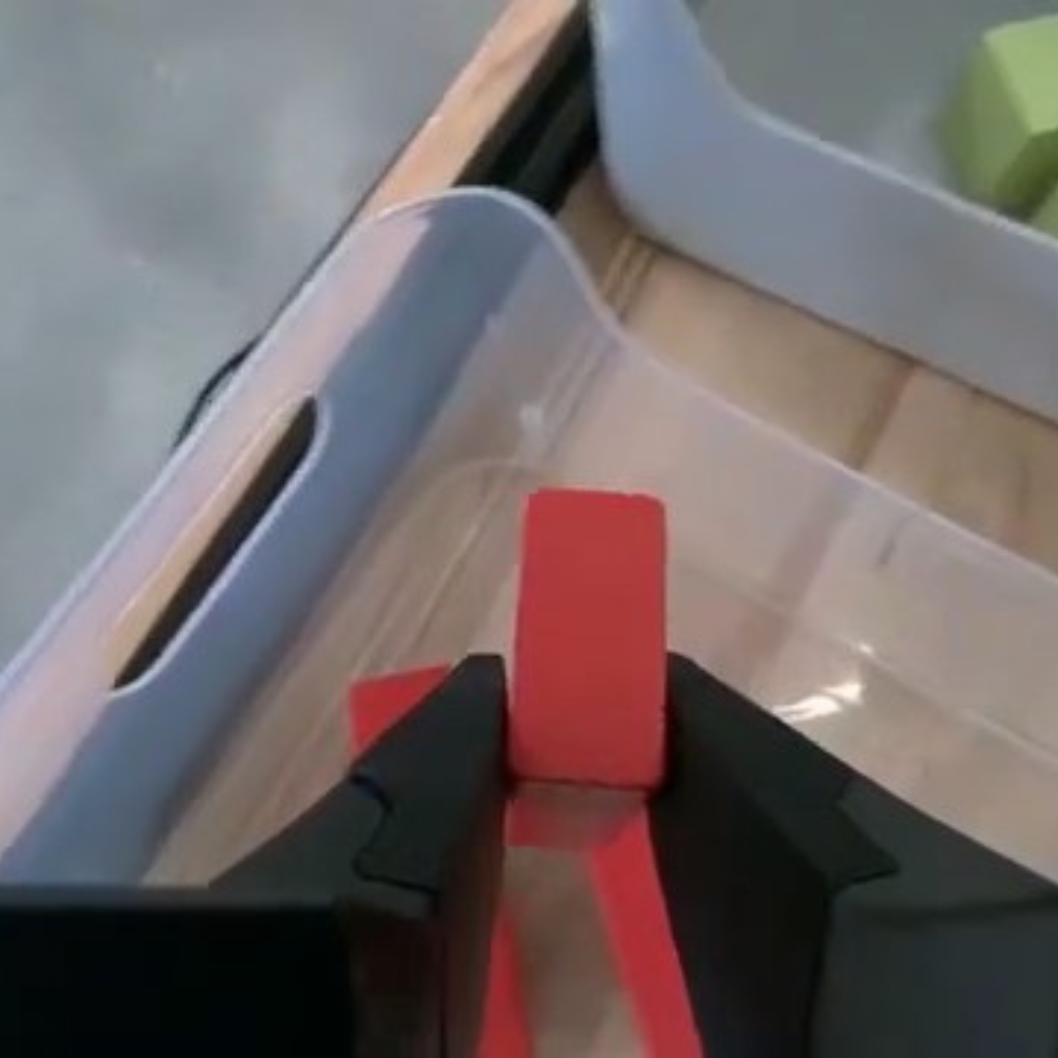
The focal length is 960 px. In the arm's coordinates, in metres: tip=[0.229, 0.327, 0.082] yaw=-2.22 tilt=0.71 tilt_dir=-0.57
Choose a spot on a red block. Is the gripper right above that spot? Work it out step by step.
Red block: pixel (598, 615)
Where the gripper would land: (585, 703)
Offset right in the picture ≈ 0.001 m
Offset up in the picture ≈ 0.005 m
Picture right, in the arm's axes = (cos(yaw), sin(yaw)) = (cos(-2.22), sin(-2.22)) = (-0.605, -0.797)
Picture up, in the arm's axes = (-sin(yaw), cos(yaw)) = (0.797, -0.605)
Move = offset right × picture right + offset up × picture up = 0.001 × (-0.605, -0.797) + 0.005 × (0.797, -0.605) = (0.003, -0.004) m
New position = tip + move = (0.229, 0.327) + (0.003, -0.004) = (0.232, 0.323) m
Distance to move = √(0.003² + (-0.004)²) = 0.005 m
Lined up (within 0.02 m)? 0.005 < 0.02, so yes
